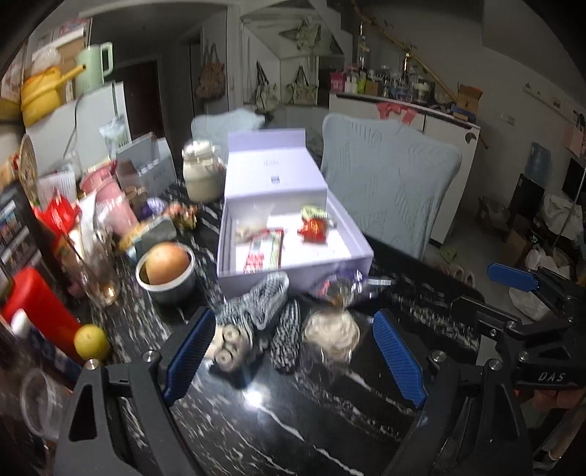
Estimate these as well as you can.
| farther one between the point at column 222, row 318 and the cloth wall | Not in this picture |
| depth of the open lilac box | 0.44 meters |
